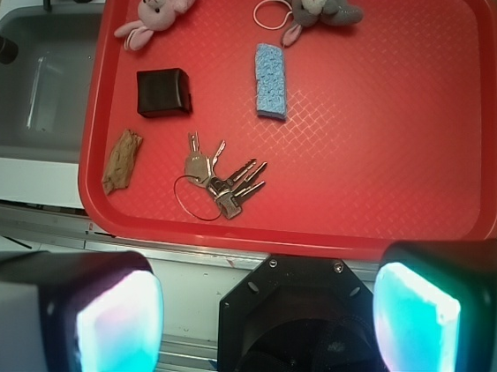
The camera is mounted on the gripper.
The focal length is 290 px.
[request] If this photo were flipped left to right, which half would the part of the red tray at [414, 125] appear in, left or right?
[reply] left
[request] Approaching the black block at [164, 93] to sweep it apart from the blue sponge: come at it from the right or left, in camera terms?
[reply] right
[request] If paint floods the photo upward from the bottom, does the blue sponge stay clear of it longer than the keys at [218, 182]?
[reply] yes
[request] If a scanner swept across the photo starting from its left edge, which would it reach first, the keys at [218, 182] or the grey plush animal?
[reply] the keys
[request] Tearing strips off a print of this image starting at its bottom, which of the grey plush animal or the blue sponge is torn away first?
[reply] the blue sponge
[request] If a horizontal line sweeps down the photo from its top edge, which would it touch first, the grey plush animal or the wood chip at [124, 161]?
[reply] the grey plush animal
